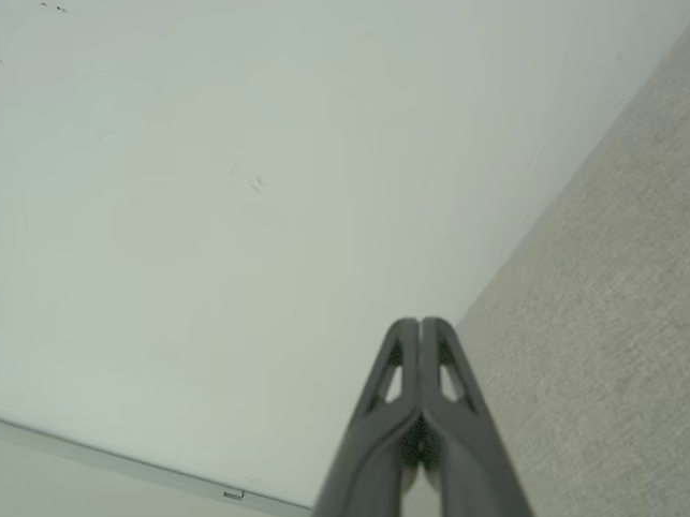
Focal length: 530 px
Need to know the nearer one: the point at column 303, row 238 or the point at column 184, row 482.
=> the point at column 303, row 238
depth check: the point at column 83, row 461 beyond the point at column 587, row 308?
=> yes
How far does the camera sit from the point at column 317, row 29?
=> roughly 56.1 cm
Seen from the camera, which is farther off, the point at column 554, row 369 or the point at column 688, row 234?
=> the point at column 554, row 369
